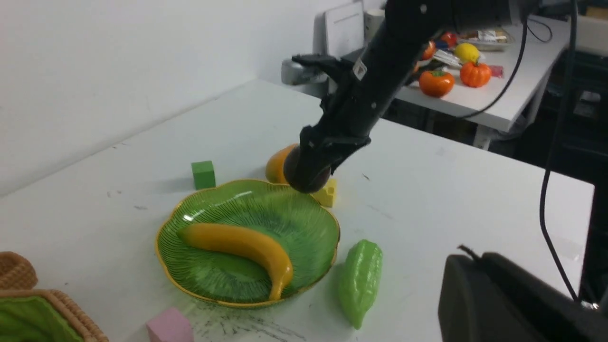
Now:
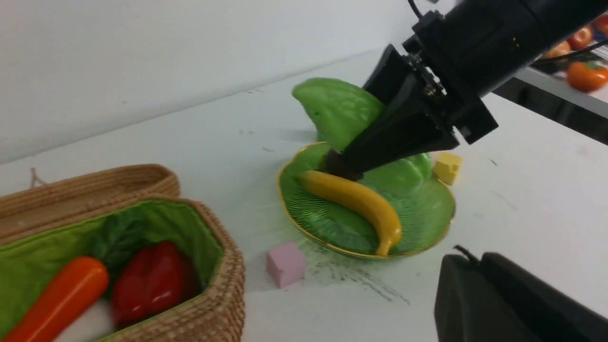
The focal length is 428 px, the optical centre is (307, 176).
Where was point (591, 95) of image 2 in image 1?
[442, 99]
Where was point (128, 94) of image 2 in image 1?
out of view
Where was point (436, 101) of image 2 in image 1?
moved
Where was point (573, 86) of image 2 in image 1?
[426, 93]
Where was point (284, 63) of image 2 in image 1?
[148, 112]
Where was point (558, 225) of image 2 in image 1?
[430, 227]
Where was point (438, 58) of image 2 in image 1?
moved
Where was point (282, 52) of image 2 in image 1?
[144, 102]
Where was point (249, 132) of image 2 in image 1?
[119, 192]
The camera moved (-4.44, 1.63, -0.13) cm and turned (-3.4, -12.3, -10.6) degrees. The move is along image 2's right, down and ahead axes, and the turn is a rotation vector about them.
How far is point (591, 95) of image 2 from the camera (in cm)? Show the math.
Same point in image 1: (442, 99)
Lens distortion: small
With the camera's turn undone = (442, 99) rotated by (3.4, 12.3, 10.6) degrees = (570, 102)
Shift in x = 570 - 591 = -21 px
Pixels from centre = 570 - 307 = 263 px
Depth = (focal length × move right - pixels from centre × move ahead) / shift = (428 × (-4.44) - 263 × (-0.13)) / (-21) = (-1900.32 - (-34.19)) / (-21) = -1866.13 / (-21) = 88.9 cm
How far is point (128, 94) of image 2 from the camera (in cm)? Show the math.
Same point in image 1: out of view, so can't triangulate
Depth ≈ 70.9 cm
